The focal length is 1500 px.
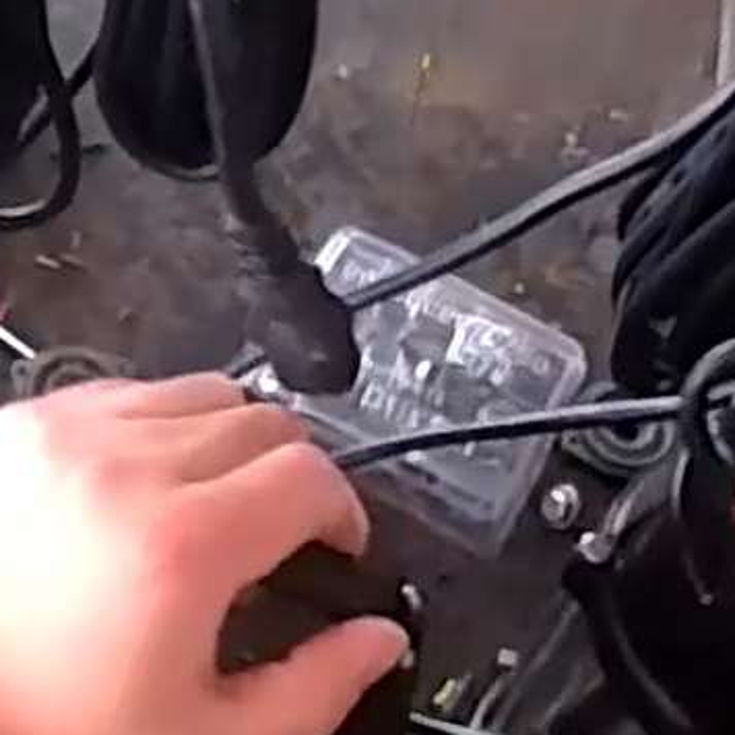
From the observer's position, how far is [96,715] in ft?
1.165

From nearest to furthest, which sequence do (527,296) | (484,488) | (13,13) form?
(13,13), (484,488), (527,296)

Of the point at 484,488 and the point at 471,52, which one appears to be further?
the point at 471,52

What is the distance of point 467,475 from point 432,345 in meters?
0.099

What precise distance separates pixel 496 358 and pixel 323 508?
1.700ft

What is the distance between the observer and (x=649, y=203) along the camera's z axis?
53.9cm

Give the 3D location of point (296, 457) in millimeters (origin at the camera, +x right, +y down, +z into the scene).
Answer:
(-18, 22, 371)

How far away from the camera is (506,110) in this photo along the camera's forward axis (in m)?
0.997

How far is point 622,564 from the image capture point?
51.3 centimetres

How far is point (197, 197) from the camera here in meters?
0.930

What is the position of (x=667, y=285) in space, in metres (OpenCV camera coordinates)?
(0.098, -0.027, 0.513)

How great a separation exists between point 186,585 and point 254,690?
0.041 meters

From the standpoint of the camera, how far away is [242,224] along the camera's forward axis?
1.137 feet

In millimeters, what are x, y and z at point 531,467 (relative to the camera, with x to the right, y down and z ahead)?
(90, 56, 851)

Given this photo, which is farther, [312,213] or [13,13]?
[312,213]

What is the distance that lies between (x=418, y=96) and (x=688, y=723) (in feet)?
1.919

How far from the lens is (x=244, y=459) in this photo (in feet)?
1.193

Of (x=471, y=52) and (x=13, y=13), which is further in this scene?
(x=471, y=52)

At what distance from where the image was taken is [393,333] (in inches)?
35.01

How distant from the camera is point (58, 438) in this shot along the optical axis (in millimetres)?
367

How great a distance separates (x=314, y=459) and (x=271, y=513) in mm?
20

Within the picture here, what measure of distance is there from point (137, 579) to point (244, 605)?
0.213ft

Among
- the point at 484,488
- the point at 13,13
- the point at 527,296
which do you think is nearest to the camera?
the point at 13,13
